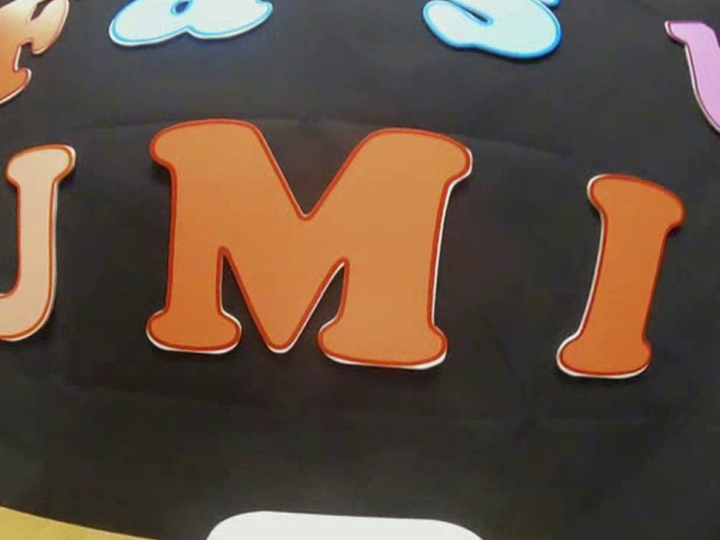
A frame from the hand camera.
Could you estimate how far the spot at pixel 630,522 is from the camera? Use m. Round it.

About 0.57 metres

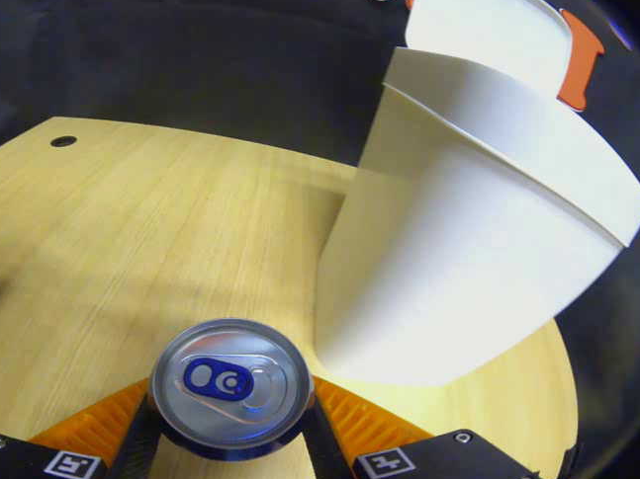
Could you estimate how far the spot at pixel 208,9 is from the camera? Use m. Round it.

About 0.35 metres

